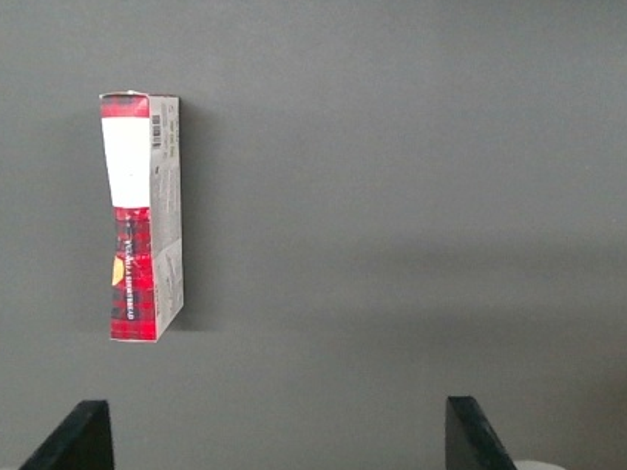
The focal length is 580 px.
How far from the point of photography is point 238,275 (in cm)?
56.1

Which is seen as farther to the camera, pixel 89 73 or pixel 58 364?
pixel 58 364

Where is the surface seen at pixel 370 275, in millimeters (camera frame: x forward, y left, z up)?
(561, -56, -39)

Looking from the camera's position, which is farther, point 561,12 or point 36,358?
point 36,358

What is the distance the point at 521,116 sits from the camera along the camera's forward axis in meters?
0.526

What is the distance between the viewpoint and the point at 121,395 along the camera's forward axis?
592 mm

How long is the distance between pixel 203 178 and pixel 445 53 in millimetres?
251

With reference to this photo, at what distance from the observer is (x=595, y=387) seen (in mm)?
584

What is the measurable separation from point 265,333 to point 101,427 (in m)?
0.442

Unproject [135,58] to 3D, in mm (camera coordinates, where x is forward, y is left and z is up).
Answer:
(514, 161, 160)

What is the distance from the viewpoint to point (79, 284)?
562 millimetres

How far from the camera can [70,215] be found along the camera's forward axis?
0.547m

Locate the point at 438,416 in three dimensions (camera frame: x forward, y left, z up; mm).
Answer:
(607, -132, -191)

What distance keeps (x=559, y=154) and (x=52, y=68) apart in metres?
0.475

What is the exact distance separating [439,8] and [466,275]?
25.1 cm

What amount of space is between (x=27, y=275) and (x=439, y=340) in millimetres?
411

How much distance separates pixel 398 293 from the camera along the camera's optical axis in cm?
56.5

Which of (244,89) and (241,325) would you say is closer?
(244,89)

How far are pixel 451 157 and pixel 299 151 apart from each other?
0.143 m

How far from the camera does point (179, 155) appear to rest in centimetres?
53.2

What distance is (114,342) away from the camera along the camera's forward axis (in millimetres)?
587
